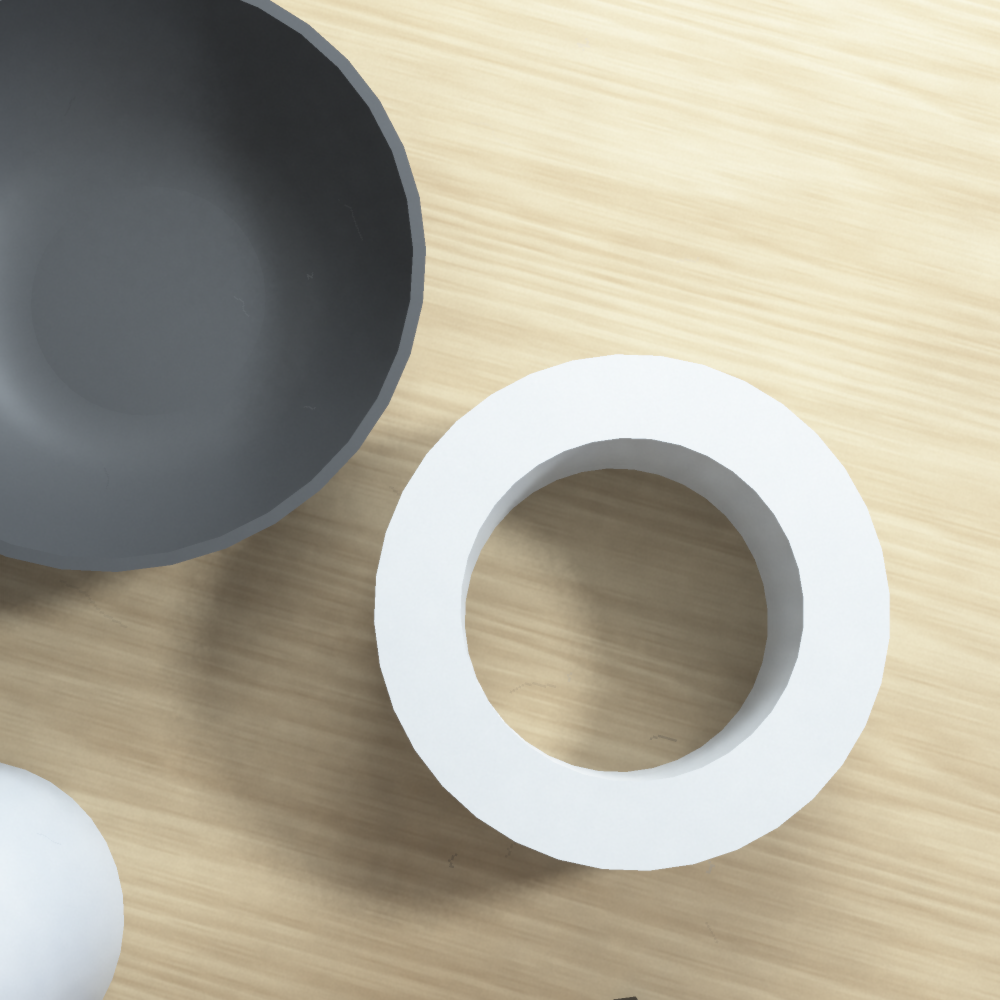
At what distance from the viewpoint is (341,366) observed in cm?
39.5

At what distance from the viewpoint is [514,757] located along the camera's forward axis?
35.3 cm

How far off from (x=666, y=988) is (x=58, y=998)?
14.5 centimetres

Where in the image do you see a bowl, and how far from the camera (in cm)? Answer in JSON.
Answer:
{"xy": [189, 274], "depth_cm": 41.2}

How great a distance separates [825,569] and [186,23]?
0.201 m

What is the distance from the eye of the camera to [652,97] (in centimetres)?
42.2

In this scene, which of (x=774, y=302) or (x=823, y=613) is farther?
(x=774, y=302)

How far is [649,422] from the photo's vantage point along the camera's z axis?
36.2 centimetres

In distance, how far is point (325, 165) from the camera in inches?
15.77

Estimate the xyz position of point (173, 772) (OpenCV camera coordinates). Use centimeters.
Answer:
(-8.1, 6.7, 40.0)

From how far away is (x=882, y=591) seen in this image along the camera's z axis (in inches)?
14.09

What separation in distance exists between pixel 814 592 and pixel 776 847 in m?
0.077

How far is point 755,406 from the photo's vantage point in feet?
1.191

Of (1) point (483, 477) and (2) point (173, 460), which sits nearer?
(1) point (483, 477)

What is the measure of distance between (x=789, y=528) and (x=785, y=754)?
50mm

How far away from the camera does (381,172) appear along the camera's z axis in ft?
1.264

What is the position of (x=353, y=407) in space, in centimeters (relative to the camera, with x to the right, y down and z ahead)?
(-3.5, -2.2, 38.1)

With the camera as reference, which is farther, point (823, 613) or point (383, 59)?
point (383, 59)
